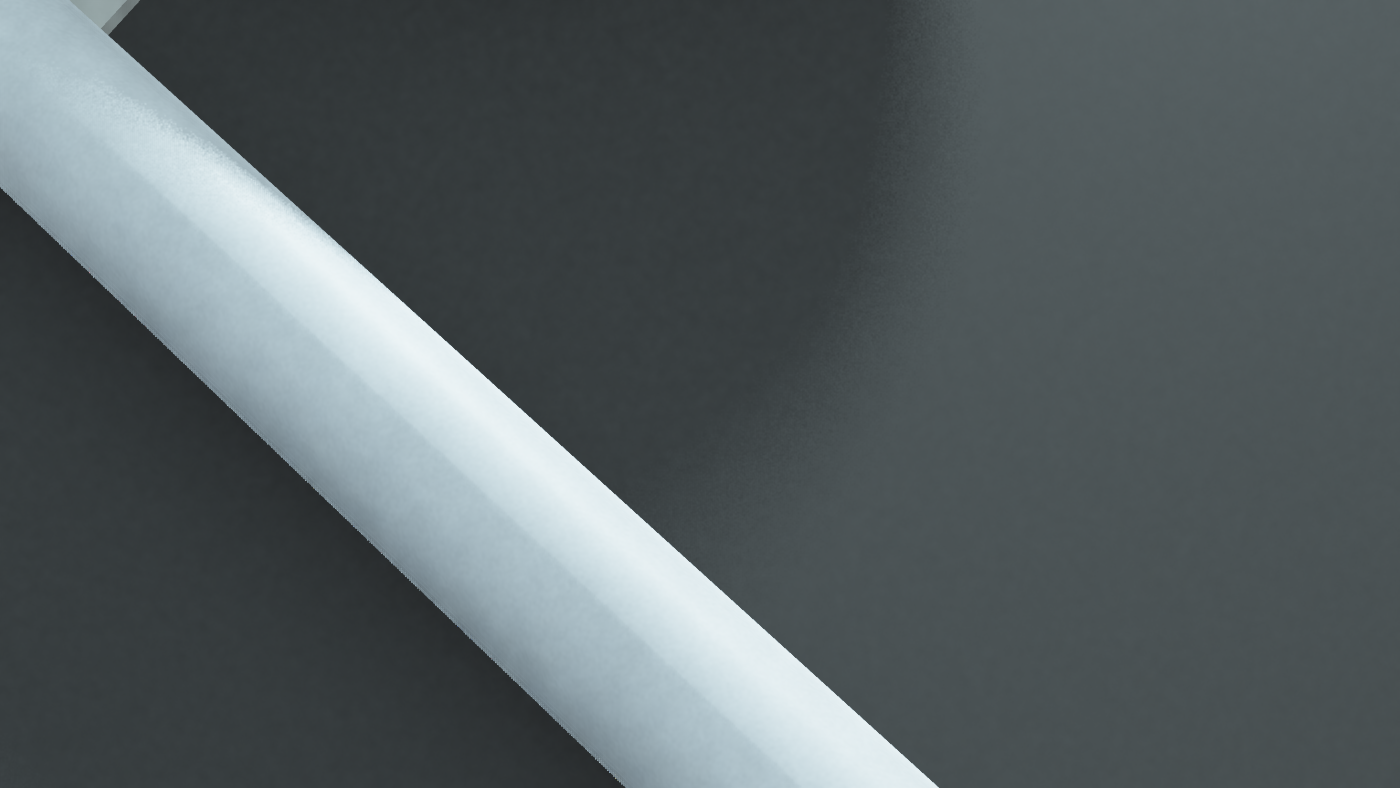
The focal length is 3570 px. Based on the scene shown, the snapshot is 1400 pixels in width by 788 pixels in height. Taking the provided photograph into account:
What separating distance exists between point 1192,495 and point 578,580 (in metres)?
0.089

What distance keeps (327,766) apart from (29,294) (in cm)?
8.7

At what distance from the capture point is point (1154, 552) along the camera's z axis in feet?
1.497

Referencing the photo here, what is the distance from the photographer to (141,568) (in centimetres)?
45.6

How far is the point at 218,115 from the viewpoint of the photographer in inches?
19.81

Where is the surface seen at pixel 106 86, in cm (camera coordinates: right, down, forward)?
(-7.8, -4.0, 46.9)

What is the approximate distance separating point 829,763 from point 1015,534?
64 mm

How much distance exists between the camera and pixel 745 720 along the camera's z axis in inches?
16.09

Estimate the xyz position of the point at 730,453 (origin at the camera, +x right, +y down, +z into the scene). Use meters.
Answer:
(0.004, 0.008, 0.466)

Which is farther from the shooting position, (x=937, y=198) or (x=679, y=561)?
(x=937, y=198)

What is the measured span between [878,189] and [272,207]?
0.287 feet

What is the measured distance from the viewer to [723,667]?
0.413 m

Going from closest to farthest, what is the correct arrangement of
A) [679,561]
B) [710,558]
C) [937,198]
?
1. [679,561]
2. [710,558]
3. [937,198]

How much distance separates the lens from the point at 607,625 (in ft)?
1.370

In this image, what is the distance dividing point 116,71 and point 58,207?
0.067 feet

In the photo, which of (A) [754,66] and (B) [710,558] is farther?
(A) [754,66]

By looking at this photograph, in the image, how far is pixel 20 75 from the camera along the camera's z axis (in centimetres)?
47.1

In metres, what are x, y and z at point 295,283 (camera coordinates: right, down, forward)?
(-0.051, -0.014, 0.448)

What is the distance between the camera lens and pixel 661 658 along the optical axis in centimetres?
41.4

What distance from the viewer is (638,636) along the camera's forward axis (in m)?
0.416

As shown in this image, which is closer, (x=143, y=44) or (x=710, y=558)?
(x=710, y=558)

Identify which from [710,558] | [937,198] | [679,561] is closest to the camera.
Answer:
[679,561]

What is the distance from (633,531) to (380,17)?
119 millimetres
